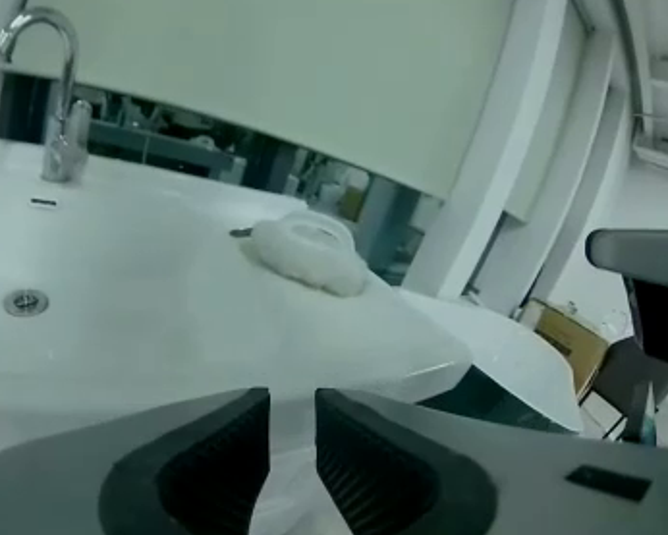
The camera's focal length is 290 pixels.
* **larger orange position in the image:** Larger orange not found
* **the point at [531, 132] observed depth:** 44 inches
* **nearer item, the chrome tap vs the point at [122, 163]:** The chrome tap
